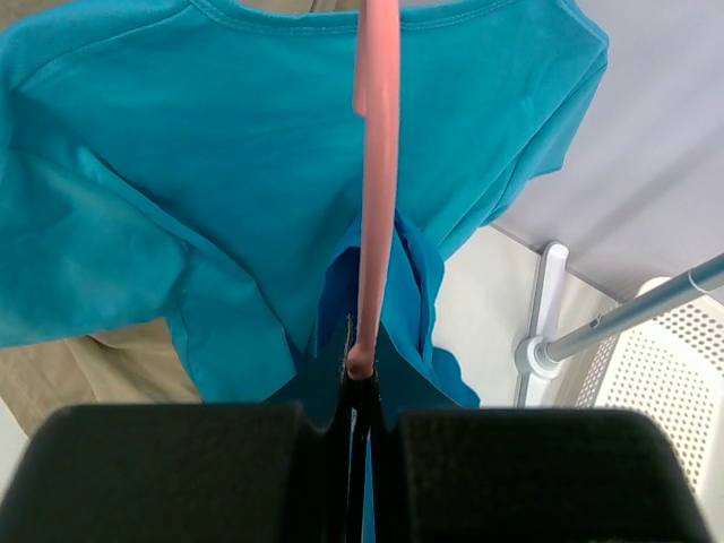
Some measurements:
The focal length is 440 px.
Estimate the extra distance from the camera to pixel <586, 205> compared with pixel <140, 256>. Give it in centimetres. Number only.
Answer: 27.0
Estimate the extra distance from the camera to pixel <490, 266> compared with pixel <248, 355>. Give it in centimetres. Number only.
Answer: 18.3
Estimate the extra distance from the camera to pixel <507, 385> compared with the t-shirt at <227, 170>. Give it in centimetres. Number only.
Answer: 26.2
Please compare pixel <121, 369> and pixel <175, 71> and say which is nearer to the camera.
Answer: pixel <175, 71>
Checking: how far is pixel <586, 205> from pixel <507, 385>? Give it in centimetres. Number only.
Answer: 26.0
